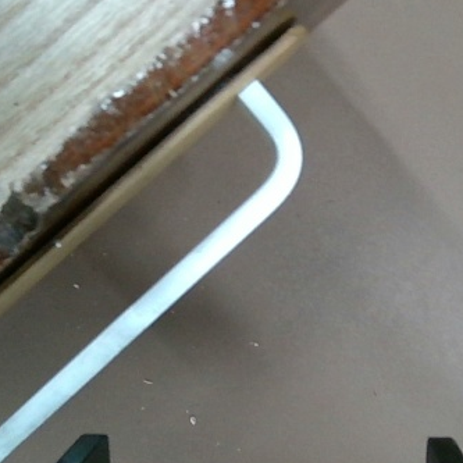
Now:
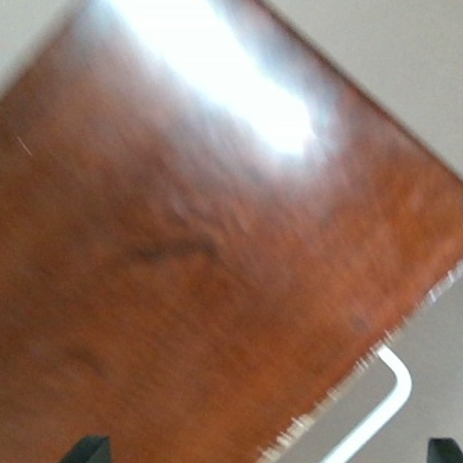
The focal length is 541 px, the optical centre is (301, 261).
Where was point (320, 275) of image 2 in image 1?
out of view
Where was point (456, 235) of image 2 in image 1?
out of view
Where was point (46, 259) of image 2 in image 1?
out of view
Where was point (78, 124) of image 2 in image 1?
out of view
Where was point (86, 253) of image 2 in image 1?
out of view
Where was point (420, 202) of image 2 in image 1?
out of view
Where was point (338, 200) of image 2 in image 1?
out of view
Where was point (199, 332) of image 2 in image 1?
out of view
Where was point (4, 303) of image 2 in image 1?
out of view
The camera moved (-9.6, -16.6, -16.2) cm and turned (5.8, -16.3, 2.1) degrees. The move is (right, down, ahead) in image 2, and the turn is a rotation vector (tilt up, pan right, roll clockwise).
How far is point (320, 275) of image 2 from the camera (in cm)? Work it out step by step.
In image 1: out of view, so can't triangulate
Estimated depth ≈ 27.5 cm
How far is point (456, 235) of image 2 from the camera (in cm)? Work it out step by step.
In image 1: out of view, so can't triangulate
Estimated depth ≈ 26.7 cm
